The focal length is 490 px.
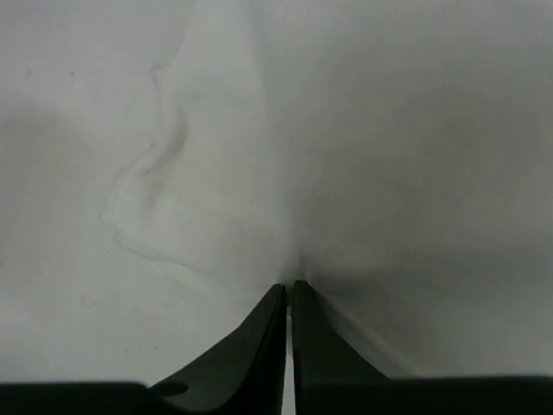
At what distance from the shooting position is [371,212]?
0.14 meters

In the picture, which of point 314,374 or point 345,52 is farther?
point 345,52

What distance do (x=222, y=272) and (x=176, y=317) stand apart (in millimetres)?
32

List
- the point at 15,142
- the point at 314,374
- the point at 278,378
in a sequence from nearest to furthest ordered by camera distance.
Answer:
the point at 314,374 → the point at 278,378 → the point at 15,142

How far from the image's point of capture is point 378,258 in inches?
5.46

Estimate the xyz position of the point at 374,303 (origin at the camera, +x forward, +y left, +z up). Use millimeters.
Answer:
(142, -29, -28)

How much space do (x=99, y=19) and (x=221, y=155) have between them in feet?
0.24

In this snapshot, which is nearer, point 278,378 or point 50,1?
point 278,378

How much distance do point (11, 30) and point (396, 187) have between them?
178 mm

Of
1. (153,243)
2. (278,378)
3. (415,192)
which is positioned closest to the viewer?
(278,378)

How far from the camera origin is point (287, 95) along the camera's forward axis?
147 mm

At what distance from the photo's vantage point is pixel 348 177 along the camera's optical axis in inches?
5.51

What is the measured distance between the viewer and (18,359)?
0.26 metres

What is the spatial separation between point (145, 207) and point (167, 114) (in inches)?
1.46

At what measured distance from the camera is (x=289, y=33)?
14.3cm

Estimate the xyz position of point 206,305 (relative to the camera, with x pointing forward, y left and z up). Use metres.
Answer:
(0.179, 0.025, -0.036)

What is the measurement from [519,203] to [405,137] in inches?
1.31

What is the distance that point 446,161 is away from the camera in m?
0.12

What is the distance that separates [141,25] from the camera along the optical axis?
0.17 m

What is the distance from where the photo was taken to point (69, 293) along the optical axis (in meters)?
0.22

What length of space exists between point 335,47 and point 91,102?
10.5 cm

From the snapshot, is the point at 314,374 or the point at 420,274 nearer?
the point at 314,374

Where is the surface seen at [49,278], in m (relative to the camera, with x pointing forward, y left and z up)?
(0.230, 0.105, -0.033)
